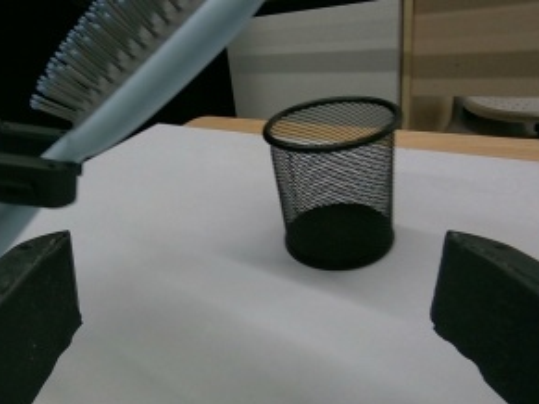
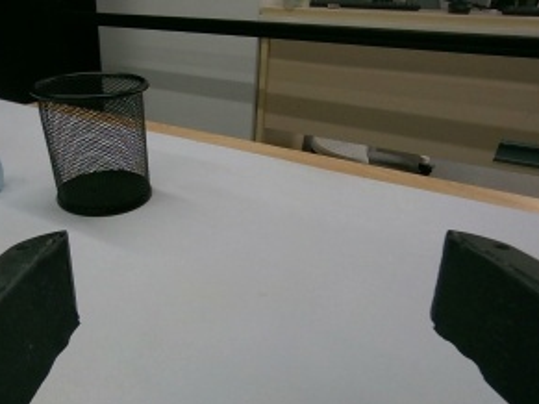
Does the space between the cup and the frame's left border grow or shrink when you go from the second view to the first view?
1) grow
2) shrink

1)

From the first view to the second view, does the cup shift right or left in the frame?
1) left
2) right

1)

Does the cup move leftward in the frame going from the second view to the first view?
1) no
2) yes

1)

